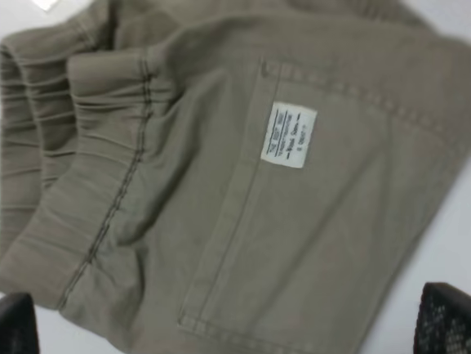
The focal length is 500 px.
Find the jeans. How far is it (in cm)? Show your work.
Position in the image: (217, 205)
Endpoints: (0, 196), (444, 196)
Size in pixels = 444 − 0 = 444 px
Actual size ≈ 30.4 cm
Depth = focal length × actual size / size in pixels = 500 × 30.4 / 444 = 34.2 cm
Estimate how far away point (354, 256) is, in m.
0.34
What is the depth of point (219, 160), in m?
0.33
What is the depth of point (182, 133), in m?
0.32
